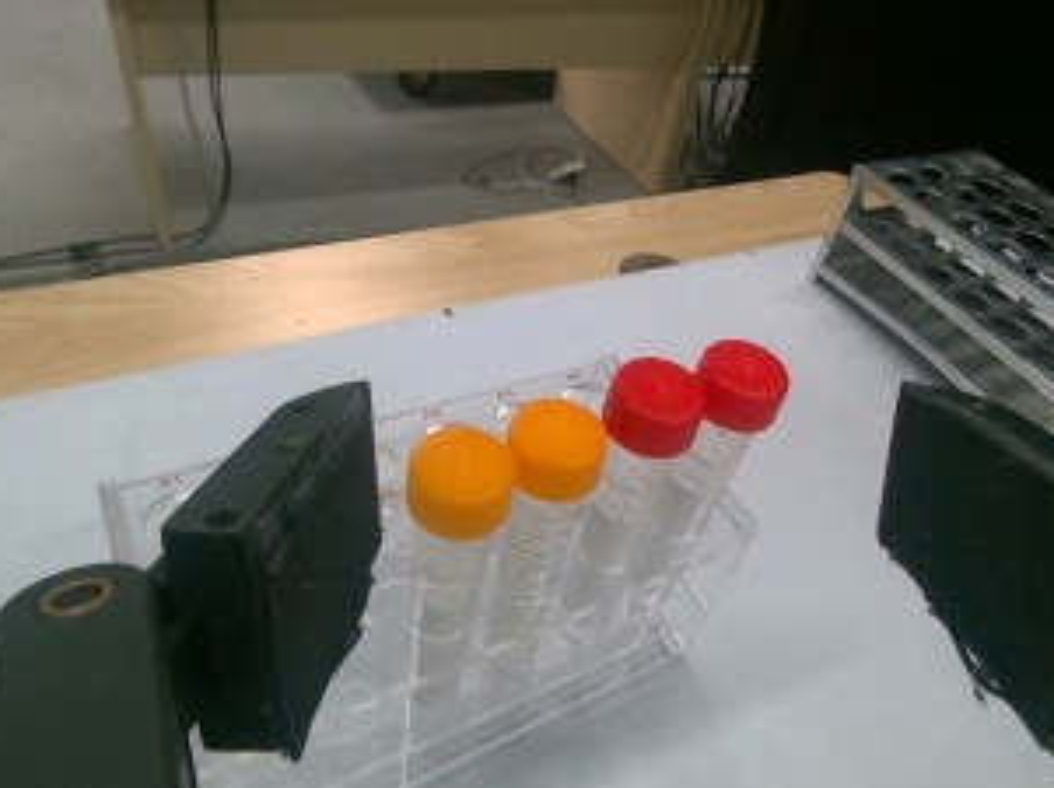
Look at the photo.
Which side of the orange cap at x=456, y=495, right or left from the camera's view, can a gripper come in from sideways with no risk of bumping the red cap at x=653, y=404?
a) left
b) right
Answer:
a
If x runs from the photo's left edge rightward, is the orange cap at x=456, y=495's x minus the red cap at x=653, y=404's x positive?
a) yes
b) no
Answer:
b
